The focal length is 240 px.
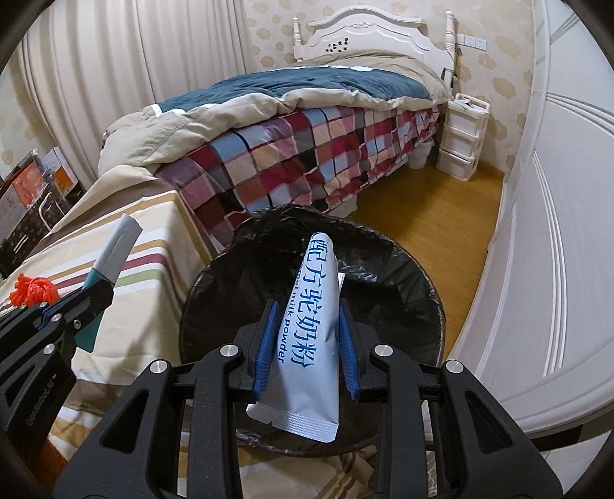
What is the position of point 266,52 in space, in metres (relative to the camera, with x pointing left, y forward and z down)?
(0.433, 1.833, -2.043)

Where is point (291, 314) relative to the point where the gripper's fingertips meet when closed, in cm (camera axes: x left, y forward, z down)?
(0.8, -3.0, -0.8)

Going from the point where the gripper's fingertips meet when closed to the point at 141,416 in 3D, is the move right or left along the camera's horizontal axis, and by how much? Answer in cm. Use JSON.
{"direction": "left", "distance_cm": 5.2}

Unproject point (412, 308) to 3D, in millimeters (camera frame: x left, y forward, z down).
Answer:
(-112, 230, 65)

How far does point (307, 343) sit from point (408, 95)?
1.11m

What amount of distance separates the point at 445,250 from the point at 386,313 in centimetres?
89.0

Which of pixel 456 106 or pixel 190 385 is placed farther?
pixel 456 106

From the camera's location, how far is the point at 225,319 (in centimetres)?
27.0

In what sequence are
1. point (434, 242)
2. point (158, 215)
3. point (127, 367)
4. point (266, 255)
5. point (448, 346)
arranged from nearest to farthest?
point (127, 367) → point (158, 215) → point (266, 255) → point (448, 346) → point (434, 242)

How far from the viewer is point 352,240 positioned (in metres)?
0.30

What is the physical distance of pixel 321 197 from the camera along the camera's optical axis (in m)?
0.72

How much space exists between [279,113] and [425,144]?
3.844 feet

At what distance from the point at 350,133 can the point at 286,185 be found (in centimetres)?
30.4

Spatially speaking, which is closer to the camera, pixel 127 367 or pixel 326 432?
pixel 326 432

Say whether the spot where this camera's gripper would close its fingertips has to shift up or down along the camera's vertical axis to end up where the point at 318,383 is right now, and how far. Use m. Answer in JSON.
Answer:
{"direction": "down", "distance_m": 0.018}

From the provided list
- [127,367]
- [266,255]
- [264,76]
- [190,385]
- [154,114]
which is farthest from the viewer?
[264,76]

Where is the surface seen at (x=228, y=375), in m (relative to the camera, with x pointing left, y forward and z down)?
(0.026, 0.067, 0.042)

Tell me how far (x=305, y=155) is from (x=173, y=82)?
1.76 m

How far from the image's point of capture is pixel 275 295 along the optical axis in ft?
1.08

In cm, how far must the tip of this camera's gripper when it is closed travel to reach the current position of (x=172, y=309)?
13.8

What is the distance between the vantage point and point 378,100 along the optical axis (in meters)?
0.67

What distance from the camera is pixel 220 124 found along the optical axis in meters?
0.41

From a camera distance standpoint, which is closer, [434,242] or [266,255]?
[266,255]

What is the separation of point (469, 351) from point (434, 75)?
158.2 centimetres

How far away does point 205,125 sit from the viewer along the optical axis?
39.4 centimetres

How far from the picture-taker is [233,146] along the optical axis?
44.8cm

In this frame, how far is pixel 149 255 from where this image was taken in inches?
7.44
